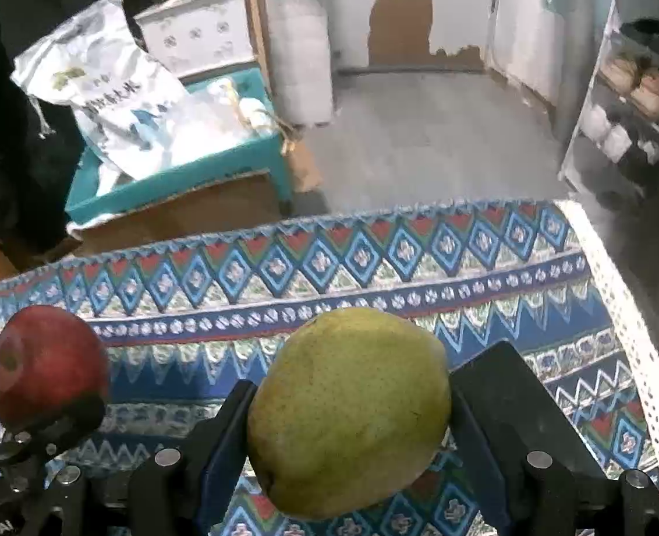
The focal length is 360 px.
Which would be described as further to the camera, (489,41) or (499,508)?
(489,41)

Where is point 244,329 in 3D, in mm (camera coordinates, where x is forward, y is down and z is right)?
(281, 48, -69)

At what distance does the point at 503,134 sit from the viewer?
3.615ft

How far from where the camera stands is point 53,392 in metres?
0.111

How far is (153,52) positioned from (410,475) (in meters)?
0.785

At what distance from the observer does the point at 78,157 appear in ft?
1.783

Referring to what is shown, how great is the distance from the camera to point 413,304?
0.924ft

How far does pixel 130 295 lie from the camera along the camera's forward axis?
30.0 centimetres

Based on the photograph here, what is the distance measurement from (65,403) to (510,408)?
0.869ft

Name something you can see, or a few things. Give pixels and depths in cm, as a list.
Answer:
- apple [49, 366]: 11.2 cm
- yellow-green pear [349, 416]: 8.3 cm

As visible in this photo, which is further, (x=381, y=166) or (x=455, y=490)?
(x=381, y=166)

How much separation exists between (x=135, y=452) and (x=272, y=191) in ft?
1.379

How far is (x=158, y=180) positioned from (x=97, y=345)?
0.381m

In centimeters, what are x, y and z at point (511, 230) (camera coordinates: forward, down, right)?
(29.4, -3.6, 16.3)

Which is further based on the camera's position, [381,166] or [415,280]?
[381,166]

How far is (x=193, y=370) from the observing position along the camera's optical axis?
0.869ft

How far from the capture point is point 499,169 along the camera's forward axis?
974 mm

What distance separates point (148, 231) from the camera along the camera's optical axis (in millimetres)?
519
